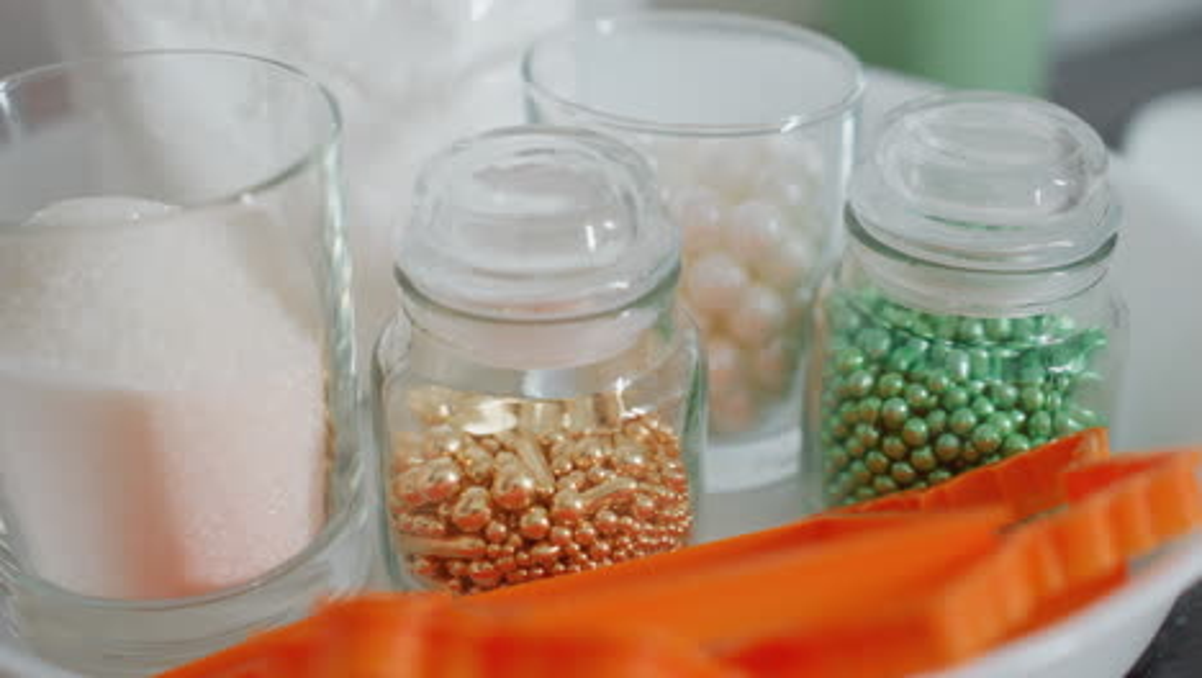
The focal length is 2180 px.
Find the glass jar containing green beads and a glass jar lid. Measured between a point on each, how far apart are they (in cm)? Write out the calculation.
Glass jar containing green beads: at (964, 299), depth: about 37.0 cm
Glass jar lid: at (538, 227), depth: about 35.1 cm
Offset across the image: about 7.3 cm
Depth offset = 37.0 - 35.1 = 1.9 cm
Distance = sqrt(offset across the image^2 + depth offset^2) = sqrt(7.3^2 + 1.9^2) = 7.5 cm
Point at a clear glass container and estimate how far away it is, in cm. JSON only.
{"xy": [725, 188], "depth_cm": 40.5}
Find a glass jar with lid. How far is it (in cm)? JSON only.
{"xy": [535, 365], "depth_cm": 35.7}
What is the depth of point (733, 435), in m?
0.417
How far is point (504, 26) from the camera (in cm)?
41.3
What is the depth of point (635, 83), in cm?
45.7
